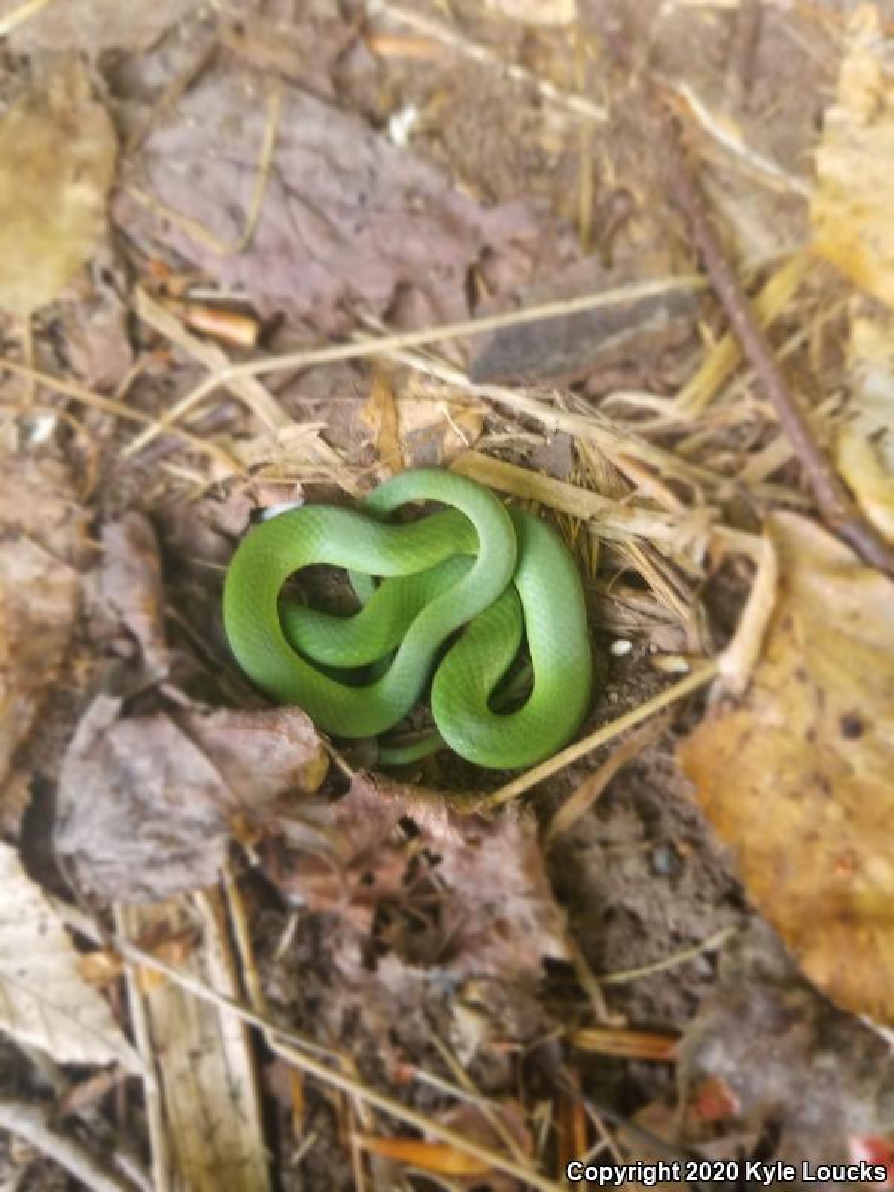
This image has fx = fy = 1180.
End to end, the fallen leaf seen at (309,207) spans about 65 millimetres.
From the lens, the dry grass blade seen at (428,337) is about 194 millimetres away.
Physically, the dry grass blade seen at (428,337) is about 96 millimetres in length.
